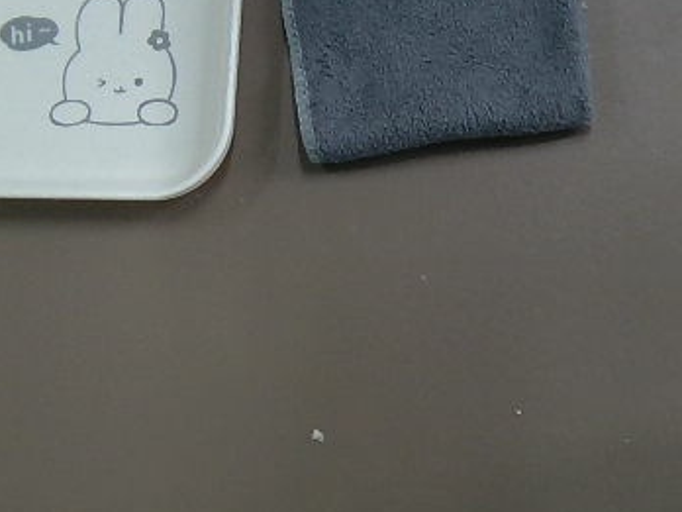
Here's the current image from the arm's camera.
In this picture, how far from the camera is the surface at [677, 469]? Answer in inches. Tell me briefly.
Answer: The camera is separated from the surface at [677, 469] by 13.4 in.
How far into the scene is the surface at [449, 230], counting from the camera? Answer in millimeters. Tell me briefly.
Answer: The depth of the surface at [449, 230] is 378 mm.
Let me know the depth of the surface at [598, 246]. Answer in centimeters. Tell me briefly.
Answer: The surface at [598, 246] has a depth from the camera of 36.2 cm.
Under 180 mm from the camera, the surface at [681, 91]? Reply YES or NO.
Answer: NO
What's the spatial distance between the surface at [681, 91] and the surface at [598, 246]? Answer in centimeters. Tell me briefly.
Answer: The surface at [681, 91] and the surface at [598, 246] sit about 7.3 cm from each other.
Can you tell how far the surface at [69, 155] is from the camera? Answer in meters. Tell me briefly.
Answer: In camera coordinates, the surface at [69, 155] has a depth of 0.422 m.
